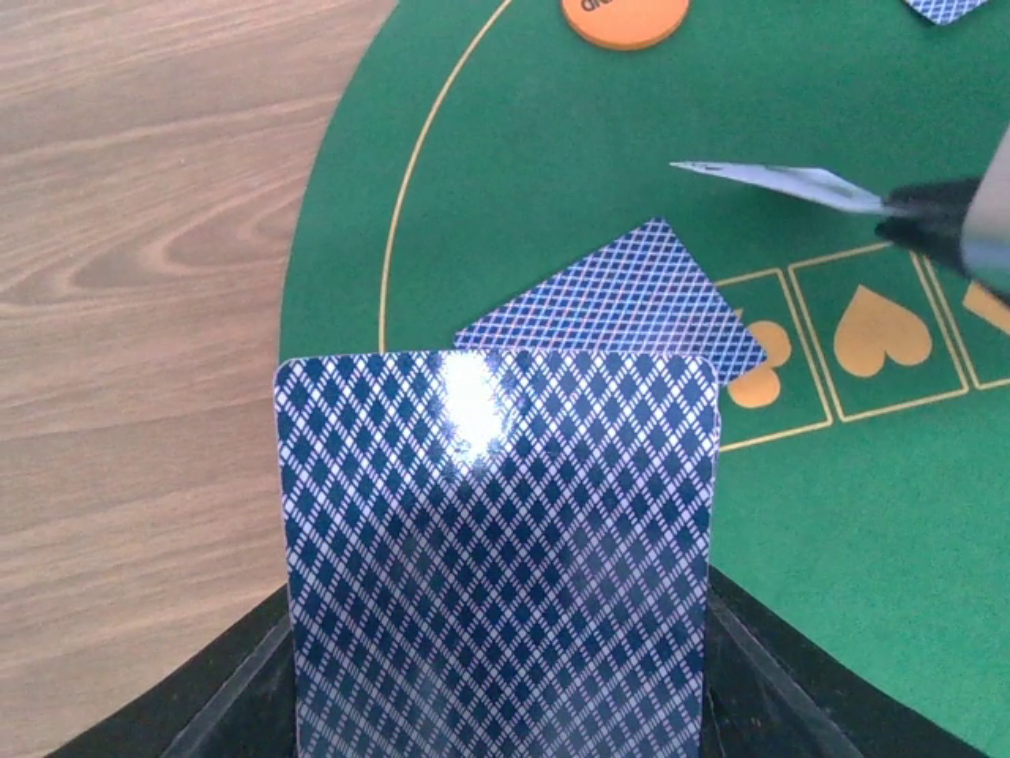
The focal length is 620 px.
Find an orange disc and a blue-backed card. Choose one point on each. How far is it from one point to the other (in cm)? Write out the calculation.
Orange disc: pixel (619, 24), depth ≈ 23.0 cm
Blue-backed card: pixel (499, 512), depth ≈ 7.8 cm
Gap across the image ≈ 15.7 cm
Depth gap = 23.0 - 7.8 = 15.2 cm
Total distance = sqrt(gap across the image^2 + depth gap^2) = sqrt(15.7^2 + 15.2^2) = 21.9 cm
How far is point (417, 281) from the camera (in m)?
0.217
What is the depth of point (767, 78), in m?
0.225
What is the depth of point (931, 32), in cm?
22.5
